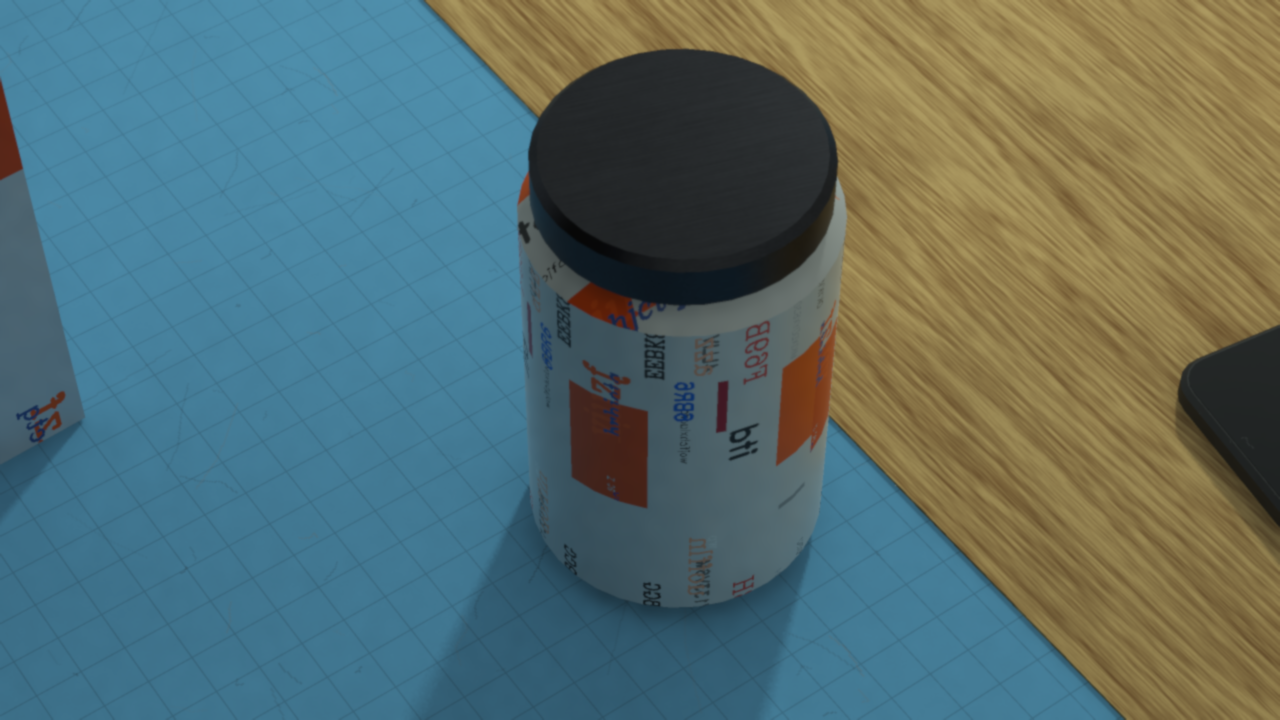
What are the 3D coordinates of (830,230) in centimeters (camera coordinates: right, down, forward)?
(4.3, -3.0, 61.2)

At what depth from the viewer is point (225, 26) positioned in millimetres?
820

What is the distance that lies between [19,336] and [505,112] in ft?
0.580

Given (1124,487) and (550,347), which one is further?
(1124,487)

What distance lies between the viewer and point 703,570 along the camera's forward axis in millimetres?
665

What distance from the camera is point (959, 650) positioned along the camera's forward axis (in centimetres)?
67.5

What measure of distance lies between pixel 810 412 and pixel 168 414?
0.186 meters

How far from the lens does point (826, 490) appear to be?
0.708m

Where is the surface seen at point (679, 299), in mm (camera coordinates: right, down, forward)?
(9, -13, 590)

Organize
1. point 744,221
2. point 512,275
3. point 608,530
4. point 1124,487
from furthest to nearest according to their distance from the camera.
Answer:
point 512,275
point 1124,487
point 608,530
point 744,221

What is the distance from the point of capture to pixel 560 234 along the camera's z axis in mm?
593

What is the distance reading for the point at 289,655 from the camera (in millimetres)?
674

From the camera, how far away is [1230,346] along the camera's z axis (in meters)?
0.728

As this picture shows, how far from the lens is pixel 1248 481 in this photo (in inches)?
27.69

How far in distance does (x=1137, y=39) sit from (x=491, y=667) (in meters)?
0.295

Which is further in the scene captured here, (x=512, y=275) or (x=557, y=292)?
(x=512, y=275)

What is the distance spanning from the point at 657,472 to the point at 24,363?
0.573ft
